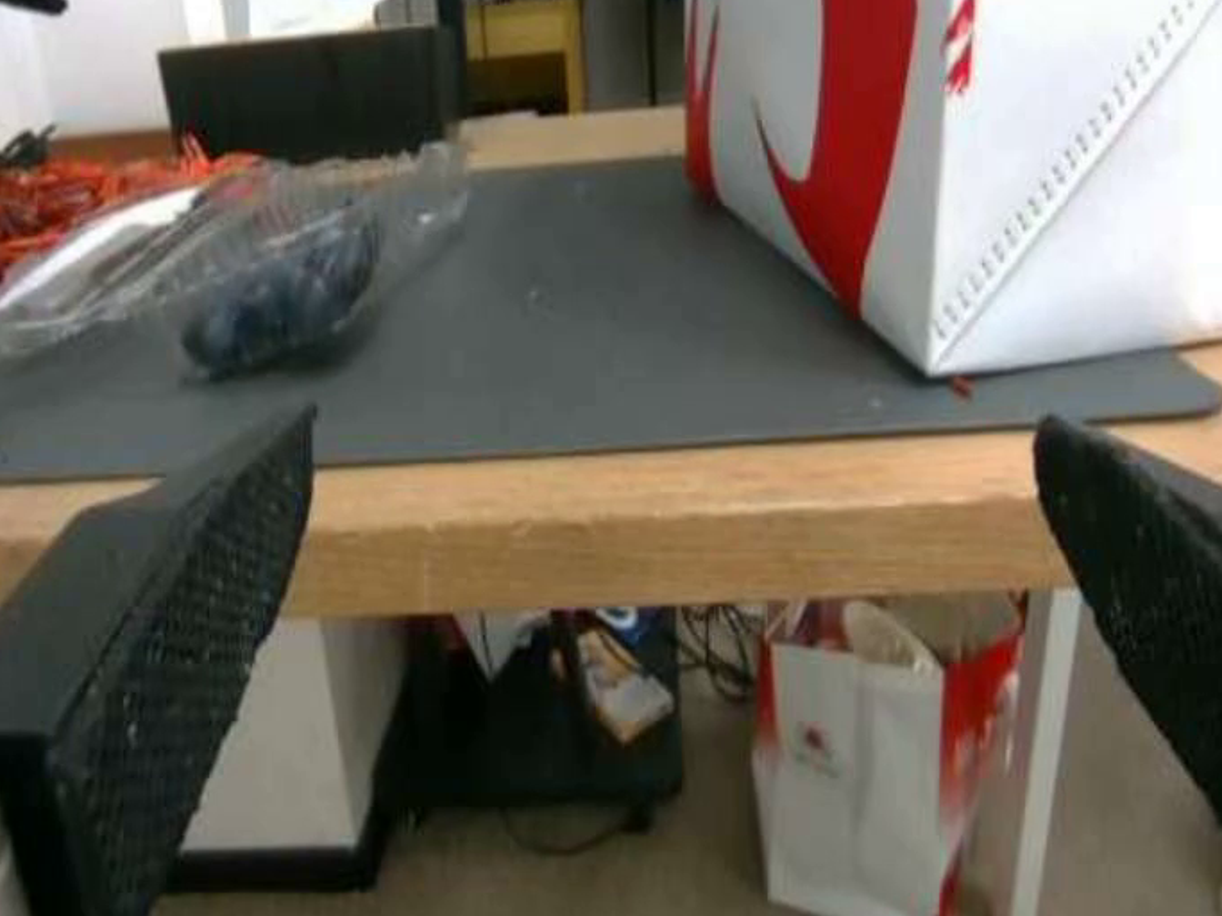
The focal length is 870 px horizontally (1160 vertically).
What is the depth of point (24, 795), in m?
0.07
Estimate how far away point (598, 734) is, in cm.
126.0
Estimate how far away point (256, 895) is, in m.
1.17
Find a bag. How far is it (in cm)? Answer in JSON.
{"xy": [884, 720], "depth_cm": 97.7}
